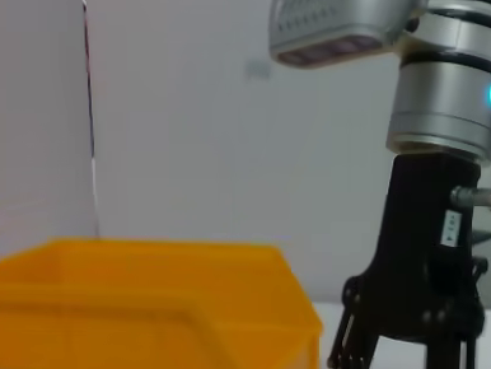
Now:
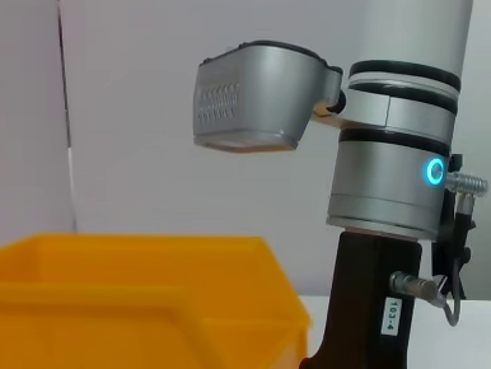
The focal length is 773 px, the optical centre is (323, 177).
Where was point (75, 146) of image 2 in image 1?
[99, 154]
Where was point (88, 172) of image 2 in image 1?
[110, 178]
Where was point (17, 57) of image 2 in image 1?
[44, 66]
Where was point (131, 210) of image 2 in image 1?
[151, 216]
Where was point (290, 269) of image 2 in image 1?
[305, 276]
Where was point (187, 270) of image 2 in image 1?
[203, 275]
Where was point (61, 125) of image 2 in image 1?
[85, 132]
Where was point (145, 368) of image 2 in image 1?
[161, 368]
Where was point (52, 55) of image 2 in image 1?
[78, 64]
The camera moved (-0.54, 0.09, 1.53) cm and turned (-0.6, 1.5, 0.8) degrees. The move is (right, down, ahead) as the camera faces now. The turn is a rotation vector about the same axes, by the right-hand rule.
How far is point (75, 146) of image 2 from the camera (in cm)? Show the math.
In image 1: (99, 154)
Lens distortion: small
With the camera's turn undone = (99, 154) rotated by (0.6, -1.5, -0.8) degrees = (76, 149)
Parallax in y = 149 - 146 = 3 px, too small to triangulate
Estimated depth ≈ 85.0 cm
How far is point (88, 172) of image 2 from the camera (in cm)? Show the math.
In image 1: (110, 178)
Lens distortion: small
With the camera's turn undone = (110, 178) rotated by (0.6, -1.5, -0.8) degrees = (88, 173)
Parallax in y = 173 - 172 = 1 px, too small to triangulate
Estimated depth ≈ 85.3 cm
